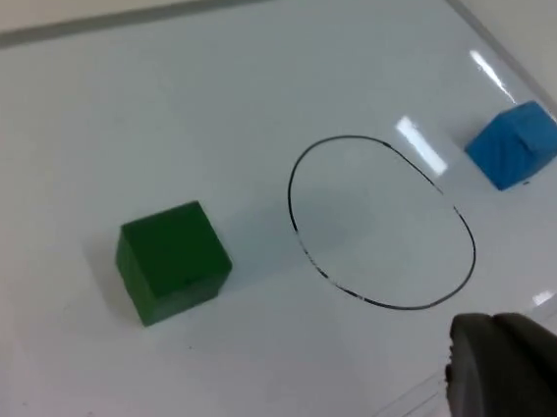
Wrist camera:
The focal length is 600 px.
Which horizontal direction in the frame leads the green cube seen at x=173, y=262 to the blue cube seen at x=516, y=145?
=> right
Is the green cube seen at x=173, y=262 too wide for the robot's fingers, which open to 8.4 centimetres?
=> no
Judging by depth from the camera, is the green cube seen at x=173, y=262 closer or farther than the blue cube seen at x=516, y=145?
=> closer
which way does the green cube seen at x=173, y=262 move in the image to get to the blue cube seen at x=516, y=145, up or down?
=> up
